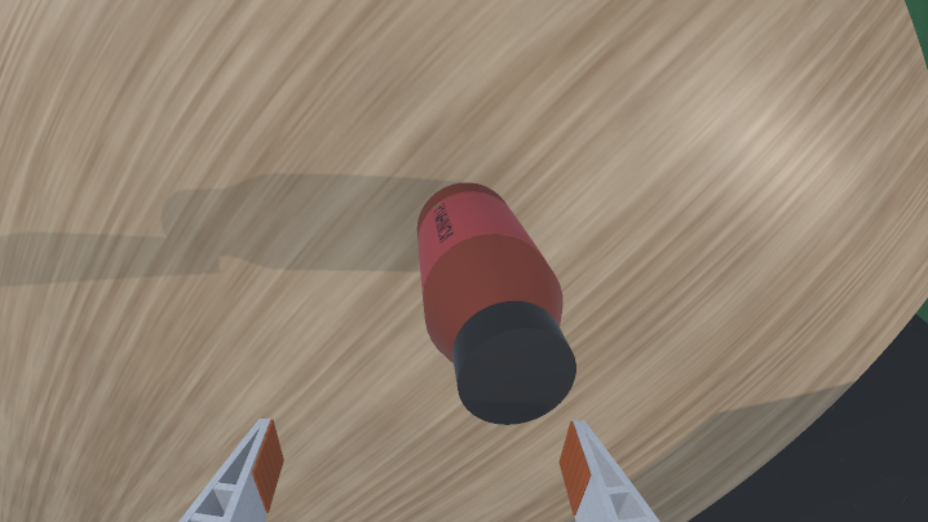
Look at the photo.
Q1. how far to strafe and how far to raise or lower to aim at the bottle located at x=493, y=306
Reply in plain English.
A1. Getting the TCP in line with the bottle located at x=493, y=306 takes 1.7 centimeters right and 3.0 centimeters up.

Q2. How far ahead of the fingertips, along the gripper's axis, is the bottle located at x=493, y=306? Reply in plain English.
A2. Counting only the direction the gripper points, the bottle located at x=493, y=306 is ahead of the jaw tips by 1.8 centimeters.

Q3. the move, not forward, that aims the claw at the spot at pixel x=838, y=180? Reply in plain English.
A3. To aim the arm at the spot at pixel x=838, y=180, jog it 24.5 centimeters right and 6.1 centimeters up.

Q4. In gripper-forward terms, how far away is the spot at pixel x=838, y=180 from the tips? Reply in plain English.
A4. The forward offset of the spot at pixel x=838, y=180 from the gripper's fingertips along the gripper's pointing direction is 12.3 centimeters.

